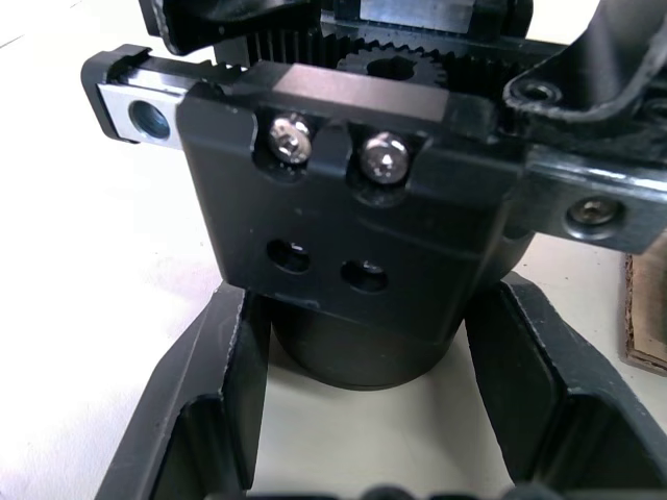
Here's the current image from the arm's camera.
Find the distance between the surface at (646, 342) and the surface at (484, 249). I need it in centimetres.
7.4
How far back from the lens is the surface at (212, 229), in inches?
2.4
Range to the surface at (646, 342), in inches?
3.8
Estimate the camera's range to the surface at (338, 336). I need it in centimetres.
7.6
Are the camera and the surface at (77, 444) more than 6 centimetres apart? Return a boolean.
True
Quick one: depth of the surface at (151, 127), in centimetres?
6.6
